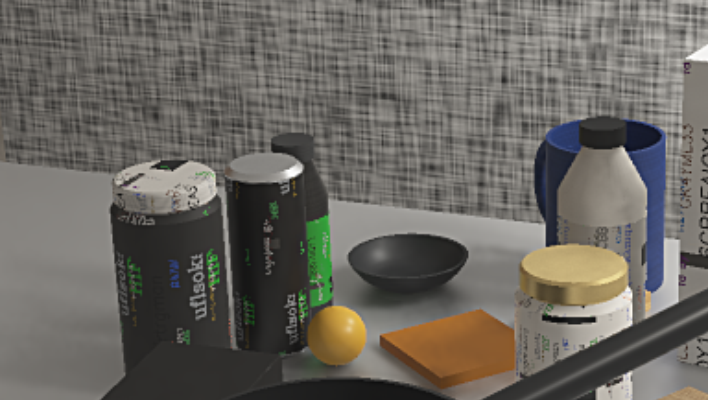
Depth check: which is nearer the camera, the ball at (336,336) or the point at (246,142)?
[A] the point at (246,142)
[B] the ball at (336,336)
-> B
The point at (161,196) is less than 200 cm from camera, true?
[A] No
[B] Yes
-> B
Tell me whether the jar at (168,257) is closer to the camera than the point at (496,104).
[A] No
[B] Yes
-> B
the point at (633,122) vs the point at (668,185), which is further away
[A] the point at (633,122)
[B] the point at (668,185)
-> B
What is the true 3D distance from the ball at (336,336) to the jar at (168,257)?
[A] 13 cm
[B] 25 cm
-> A
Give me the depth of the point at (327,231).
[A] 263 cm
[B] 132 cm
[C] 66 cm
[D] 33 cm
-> B
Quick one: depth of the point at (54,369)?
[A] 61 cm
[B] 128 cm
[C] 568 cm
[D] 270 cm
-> B
